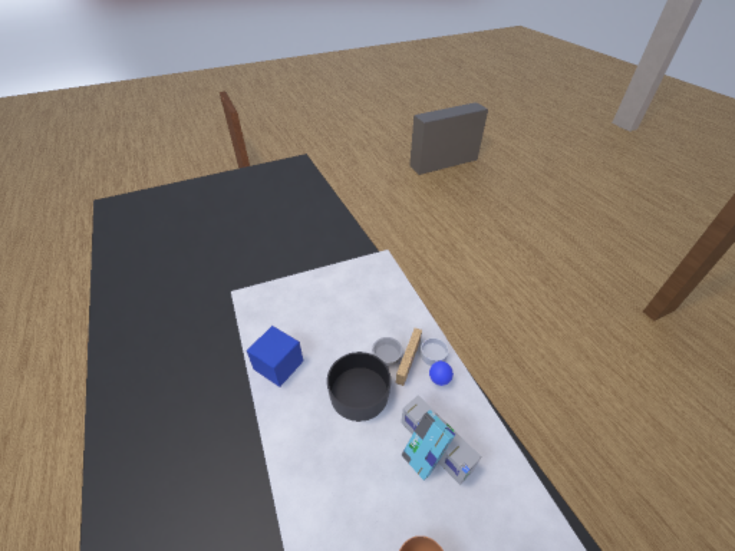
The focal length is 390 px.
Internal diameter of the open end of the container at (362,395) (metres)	0.096
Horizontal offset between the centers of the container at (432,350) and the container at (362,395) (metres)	0.152
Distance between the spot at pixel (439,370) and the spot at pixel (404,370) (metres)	0.058
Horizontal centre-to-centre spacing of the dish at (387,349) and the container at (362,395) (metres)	0.088
